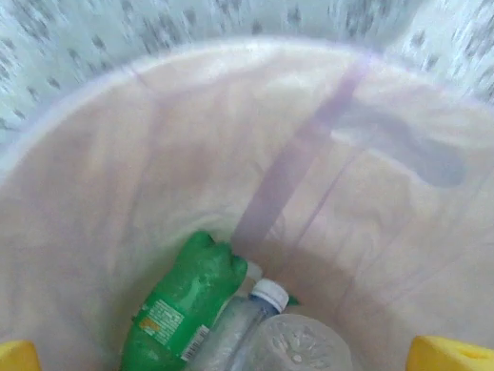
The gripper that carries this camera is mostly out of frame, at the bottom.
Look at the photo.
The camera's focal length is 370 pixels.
### fingertips to the green bottle near (175, 318), forward component along the gripper's pointing direction only?
16.6 centimetres.

### Estimate how much forward motion is left before the fingertips draw even with the bin near (365, 182).
15.0 centimetres.

### How far should the hand move laterally to line up with the green bottle near (175, 318)?
3.6 centimetres left.

